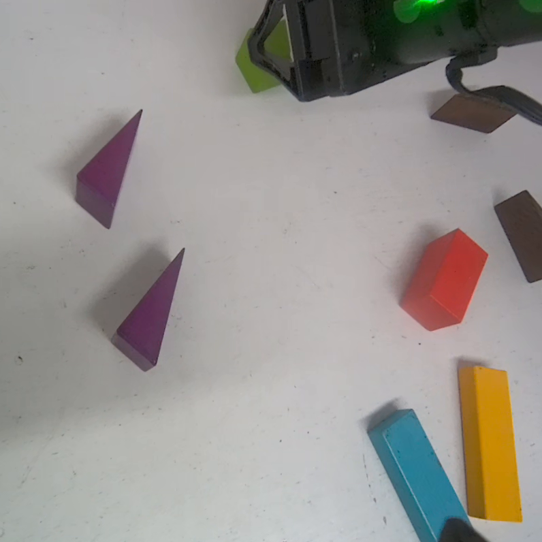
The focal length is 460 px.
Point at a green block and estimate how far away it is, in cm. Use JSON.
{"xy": [274, 46], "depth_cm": 28.6}
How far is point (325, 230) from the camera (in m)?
0.320
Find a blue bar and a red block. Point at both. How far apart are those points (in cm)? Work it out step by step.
Blue bar: pixel (402, 443), depth ≈ 27.9 cm
Red block: pixel (447, 276), depth ≈ 30.5 cm
Offset across the image ≈ 10.4 cm
Depth offset = 30.5 − 27.9 = 2.6 cm
Straight-line distance = √(offset across the image² + depth offset²) = √(10.4² + 2.6²) = 10.7 cm
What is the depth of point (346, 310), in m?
0.308
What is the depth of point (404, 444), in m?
0.279
